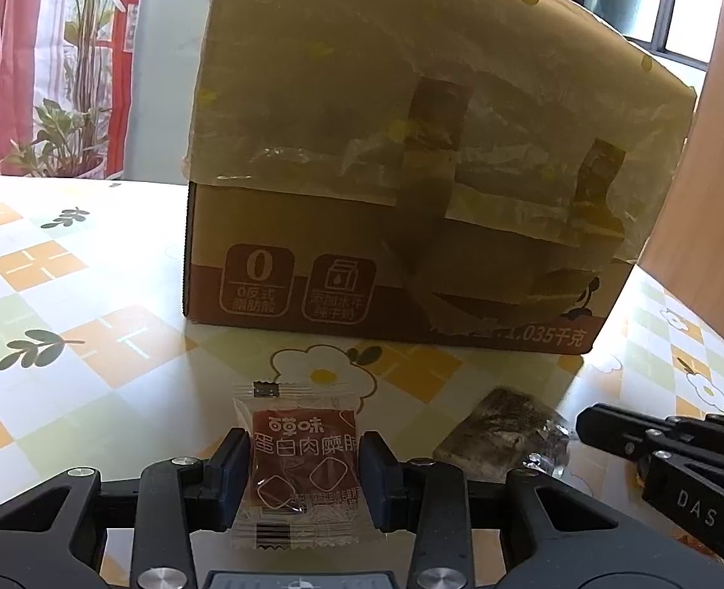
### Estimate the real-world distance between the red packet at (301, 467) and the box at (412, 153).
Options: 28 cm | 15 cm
15 cm

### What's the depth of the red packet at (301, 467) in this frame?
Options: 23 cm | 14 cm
14 cm

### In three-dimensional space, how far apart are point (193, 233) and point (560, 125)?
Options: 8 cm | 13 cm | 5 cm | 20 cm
20 cm

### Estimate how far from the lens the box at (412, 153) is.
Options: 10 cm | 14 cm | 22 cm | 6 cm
22 cm

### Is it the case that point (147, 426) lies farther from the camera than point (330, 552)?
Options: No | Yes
Yes

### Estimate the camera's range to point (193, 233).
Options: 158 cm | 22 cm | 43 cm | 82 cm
22 cm

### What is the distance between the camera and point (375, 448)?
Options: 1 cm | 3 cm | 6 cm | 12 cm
12 cm

